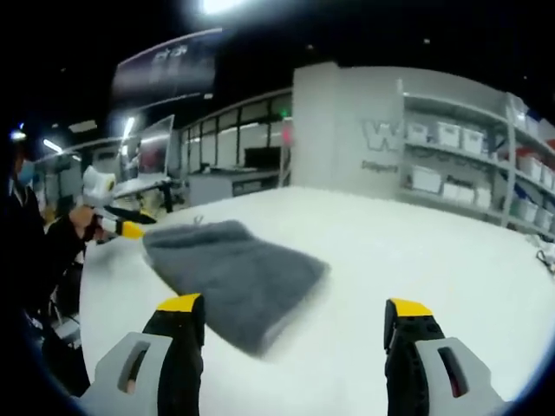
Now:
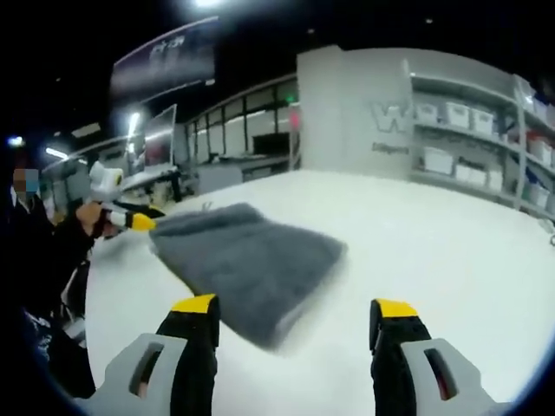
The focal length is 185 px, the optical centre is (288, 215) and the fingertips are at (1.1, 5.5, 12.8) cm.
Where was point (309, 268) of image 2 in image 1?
[293, 285]
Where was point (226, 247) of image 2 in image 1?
[216, 262]
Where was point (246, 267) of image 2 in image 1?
[235, 282]
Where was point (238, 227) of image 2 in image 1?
[228, 244]
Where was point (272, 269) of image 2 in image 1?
[259, 285]
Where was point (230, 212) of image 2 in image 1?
[220, 229]
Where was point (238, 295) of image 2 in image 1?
[227, 306]
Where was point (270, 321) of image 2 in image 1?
[257, 332]
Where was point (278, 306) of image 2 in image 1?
[264, 318]
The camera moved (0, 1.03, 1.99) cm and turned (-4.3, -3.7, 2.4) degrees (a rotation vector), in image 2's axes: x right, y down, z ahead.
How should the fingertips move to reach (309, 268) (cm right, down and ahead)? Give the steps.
In image 1: (293, 285)
Lens distortion: small
Corrected for the turn = (293, 285) rotated by (4.3, 3.7, -2.4) degrees = (307, 269)
Parallax in x = 307 - 309 = -2 px, too small to triangulate
Depth by eye ~ 21.3 cm
Right of the camera ~ 2.5 cm
Down from the camera ~ 6.3 cm
From the fingertips = (right, down, depth) - fingertips = (2.5, 6.3, 21.3) - (1.1, 5.5, 12.8) = (1.4, 0.8, 8.5) cm
Between the fingers? no
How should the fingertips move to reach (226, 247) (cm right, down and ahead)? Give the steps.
In image 1: (216, 262)
Lens distortion: small
Corrected for the turn = (216, 262) rotated by (4.3, 3.7, -2.4) degrees = (232, 249)
Parallax in x = 232 - 226 = 6 px, too small to triangulate
Depth by eye ~ 25.2 cm
Right of the camera ~ -8.8 cm
Down from the camera ~ 4.6 cm
From the fingertips = (right, down, depth) - fingertips = (-8.8, 4.6, 25.2) - (1.1, 5.5, 12.8) = (-9.9, -0.9, 12.4) cm
Between the fingers? no
